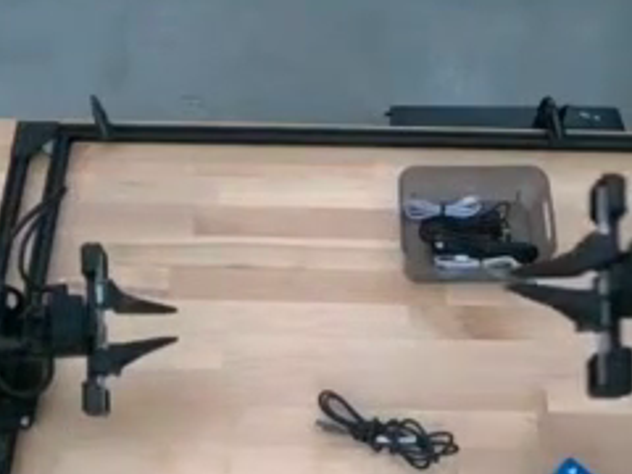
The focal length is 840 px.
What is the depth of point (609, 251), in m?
0.687
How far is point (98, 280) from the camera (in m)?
0.909
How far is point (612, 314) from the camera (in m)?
0.683
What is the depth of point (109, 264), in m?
0.942
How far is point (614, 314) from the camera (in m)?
0.680
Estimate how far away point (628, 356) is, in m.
0.660
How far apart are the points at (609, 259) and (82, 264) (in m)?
0.533
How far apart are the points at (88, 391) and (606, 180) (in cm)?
54.2
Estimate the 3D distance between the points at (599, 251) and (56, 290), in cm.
51.3
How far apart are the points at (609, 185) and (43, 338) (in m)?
0.573
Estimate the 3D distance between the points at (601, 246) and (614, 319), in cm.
6.1
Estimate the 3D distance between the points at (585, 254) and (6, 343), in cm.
58.1
